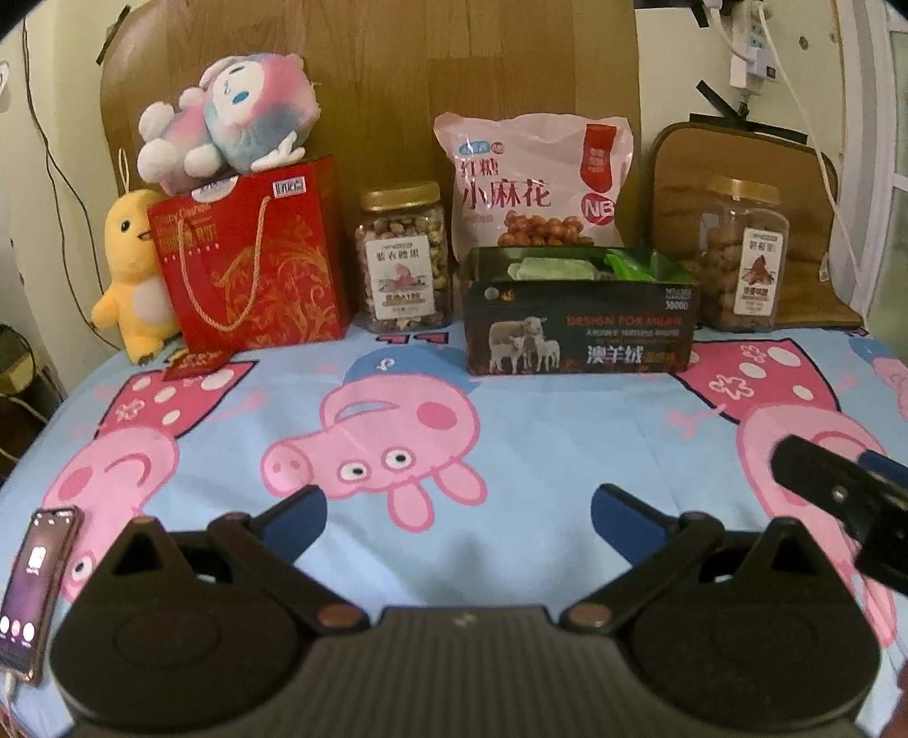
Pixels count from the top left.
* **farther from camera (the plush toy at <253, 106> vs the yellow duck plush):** yellow duck plush
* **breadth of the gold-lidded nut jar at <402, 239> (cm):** 9.2
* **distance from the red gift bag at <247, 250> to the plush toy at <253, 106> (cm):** 15.0
